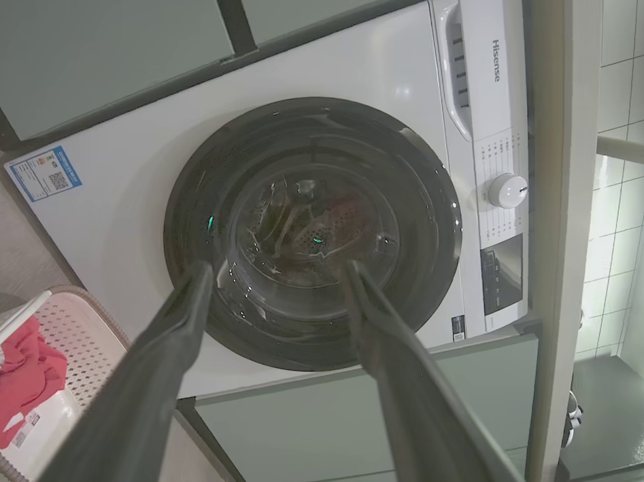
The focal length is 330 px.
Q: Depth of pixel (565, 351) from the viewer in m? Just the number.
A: 0.744
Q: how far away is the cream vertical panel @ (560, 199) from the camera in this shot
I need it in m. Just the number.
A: 0.593
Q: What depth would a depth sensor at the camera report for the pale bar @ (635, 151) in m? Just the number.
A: 0.594
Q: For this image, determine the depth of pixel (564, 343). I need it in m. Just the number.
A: 0.732
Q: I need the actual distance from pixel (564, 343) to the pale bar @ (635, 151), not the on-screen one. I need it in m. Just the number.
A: 0.387
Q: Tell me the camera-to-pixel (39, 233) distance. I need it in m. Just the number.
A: 0.561
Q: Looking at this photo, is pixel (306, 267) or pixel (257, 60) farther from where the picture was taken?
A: pixel (306, 267)
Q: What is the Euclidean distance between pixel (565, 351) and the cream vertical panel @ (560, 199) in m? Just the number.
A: 0.353
